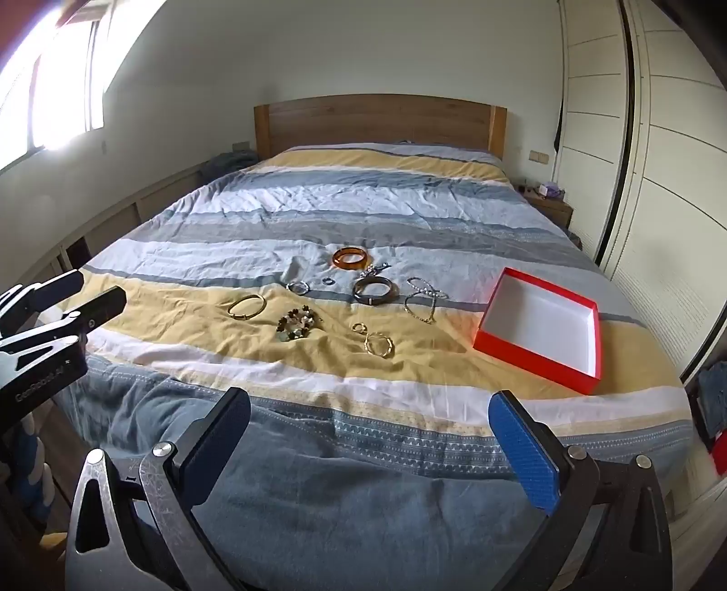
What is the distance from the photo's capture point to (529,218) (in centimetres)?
86.9

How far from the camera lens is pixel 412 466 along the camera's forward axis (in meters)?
0.260

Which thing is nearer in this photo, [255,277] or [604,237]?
[255,277]

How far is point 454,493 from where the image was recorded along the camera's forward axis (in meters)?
0.227

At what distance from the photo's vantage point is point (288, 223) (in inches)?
30.02

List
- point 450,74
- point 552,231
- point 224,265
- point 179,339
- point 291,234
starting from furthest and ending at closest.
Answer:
point 450,74 > point 552,231 > point 291,234 > point 224,265 > point 179,339

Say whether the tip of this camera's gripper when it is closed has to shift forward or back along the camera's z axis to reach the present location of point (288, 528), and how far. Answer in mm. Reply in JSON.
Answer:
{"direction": "forward", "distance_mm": 48}

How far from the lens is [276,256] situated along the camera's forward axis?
0.594 metres

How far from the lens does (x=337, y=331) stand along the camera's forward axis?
1.387 ft

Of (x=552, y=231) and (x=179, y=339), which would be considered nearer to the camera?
(x=179, y=339)

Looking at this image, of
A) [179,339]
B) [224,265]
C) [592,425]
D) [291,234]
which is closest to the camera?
[592,425]

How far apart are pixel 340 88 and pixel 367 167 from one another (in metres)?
0.836

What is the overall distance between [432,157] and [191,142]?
181.3 cm

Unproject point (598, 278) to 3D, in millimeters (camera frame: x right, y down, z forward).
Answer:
(596, -80, 549)

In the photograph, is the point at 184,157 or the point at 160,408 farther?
the point at 184,157

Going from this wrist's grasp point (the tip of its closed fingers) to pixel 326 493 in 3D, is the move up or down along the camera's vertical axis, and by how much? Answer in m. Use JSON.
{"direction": "down", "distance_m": 0.128}

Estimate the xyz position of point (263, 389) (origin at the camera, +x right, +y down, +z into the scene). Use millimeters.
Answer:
(-126, 95, 308)

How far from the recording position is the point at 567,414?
28.0 centimetres

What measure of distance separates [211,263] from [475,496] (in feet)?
2.182

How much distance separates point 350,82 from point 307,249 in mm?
1743

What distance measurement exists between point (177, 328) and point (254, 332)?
15.4 cm

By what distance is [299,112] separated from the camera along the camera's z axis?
165.9 cm

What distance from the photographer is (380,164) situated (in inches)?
56.58

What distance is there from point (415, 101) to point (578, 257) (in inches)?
62.88

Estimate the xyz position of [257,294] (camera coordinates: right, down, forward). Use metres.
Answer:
(-0.206, -0.028, 0.486)

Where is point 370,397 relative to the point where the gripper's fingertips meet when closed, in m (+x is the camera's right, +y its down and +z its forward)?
(-0.001, 0.065, 0.185)

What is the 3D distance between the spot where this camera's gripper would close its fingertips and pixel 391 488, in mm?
166
